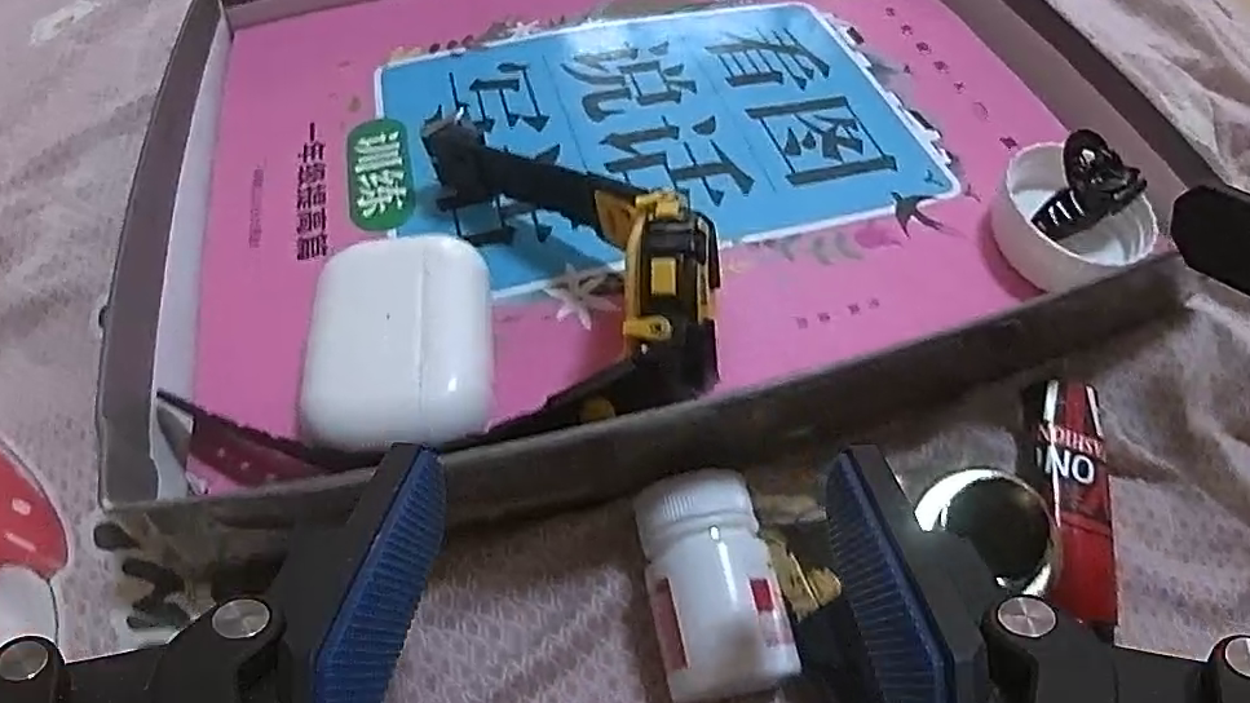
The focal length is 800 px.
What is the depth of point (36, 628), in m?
0.123
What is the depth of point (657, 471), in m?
0.165
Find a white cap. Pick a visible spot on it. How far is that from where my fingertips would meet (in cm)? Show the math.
Where the fingertips would meet: at (640, 460), depth ≈ 13.1 cm
White cap: at (709, 495), depth ≈ 16.1 cm
Forward = object depth - fingertip depth = 16.1 - 13.1 = 3.0 cm
Right of the fingertips ≈ 1.4 cm
Down from the fingertips ≈ 1.6 cm
Straight-line distance = sqrt(forward^2 + right^2 + down^2) = sqrt(3.0^2 + 1.4^2 + 1.6^2) = 3.7 cm
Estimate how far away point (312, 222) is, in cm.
21.8
